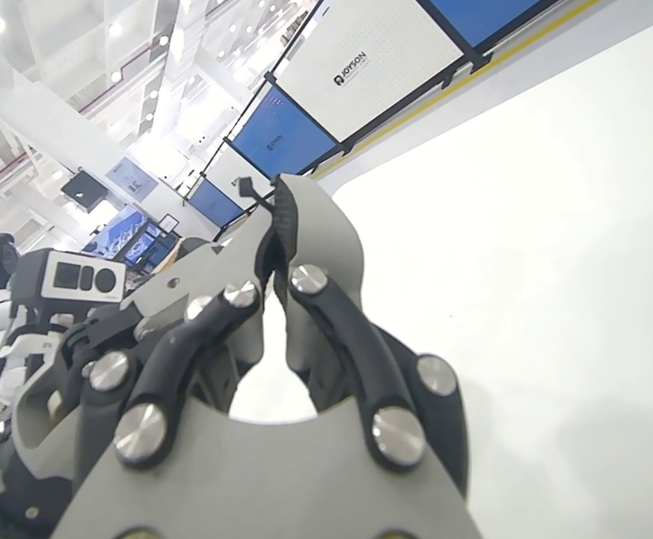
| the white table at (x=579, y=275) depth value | 24.1 centimeters |
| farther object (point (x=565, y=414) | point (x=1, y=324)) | point (x=1, y=324) |
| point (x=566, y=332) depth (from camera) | 22.9 centimeters |
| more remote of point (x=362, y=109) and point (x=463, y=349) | point (x=362, y=109) |
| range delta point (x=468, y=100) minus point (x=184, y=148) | -463.4 centimeters |
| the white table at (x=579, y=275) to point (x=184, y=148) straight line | 748.2 centimeters |
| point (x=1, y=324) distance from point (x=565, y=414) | 172.6 centimeters |
